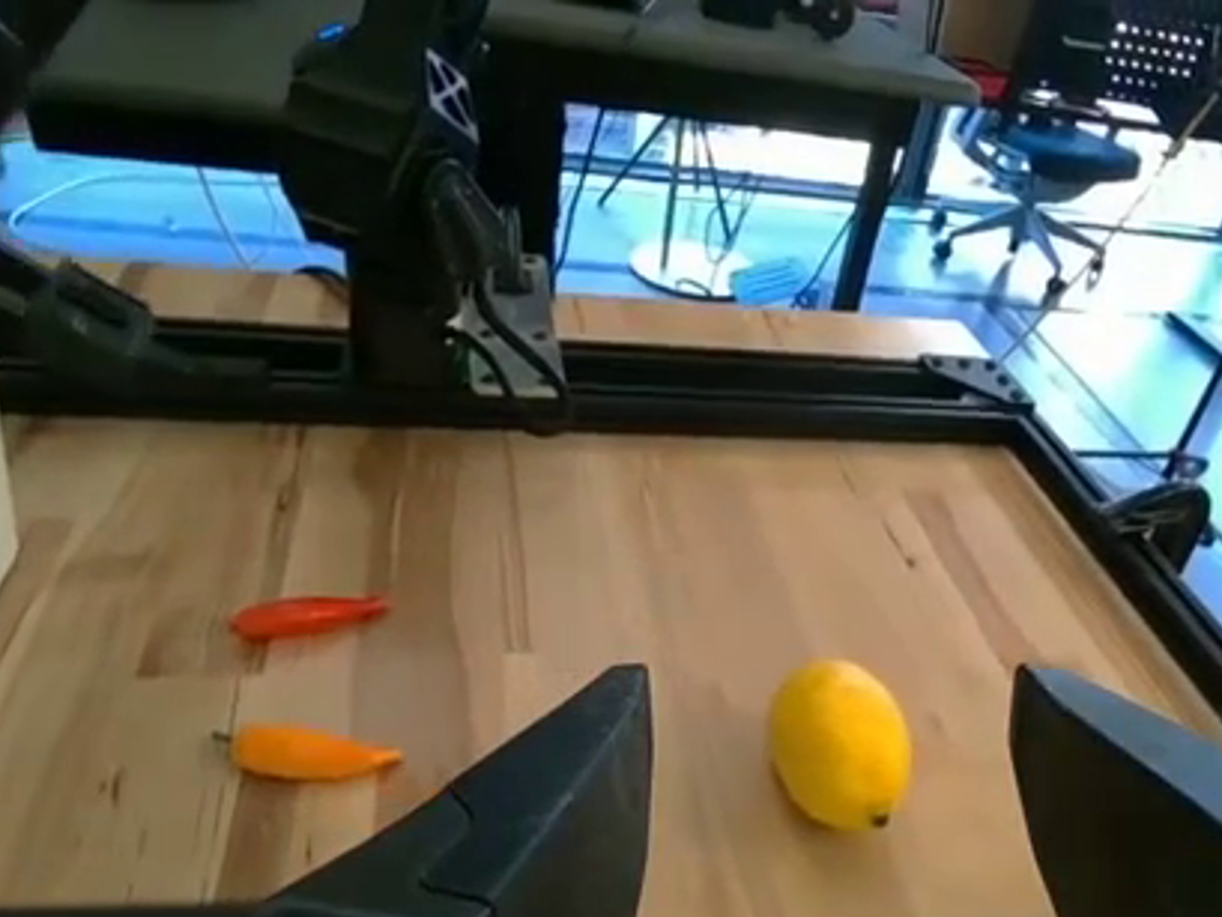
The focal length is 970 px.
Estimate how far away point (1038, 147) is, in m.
3.38
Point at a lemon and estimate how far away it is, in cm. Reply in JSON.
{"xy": [838, 727], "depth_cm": 34.1}
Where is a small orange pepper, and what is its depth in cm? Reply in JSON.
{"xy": [279, 751], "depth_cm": 32.6}
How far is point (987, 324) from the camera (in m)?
3.23
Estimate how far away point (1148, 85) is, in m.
2.13
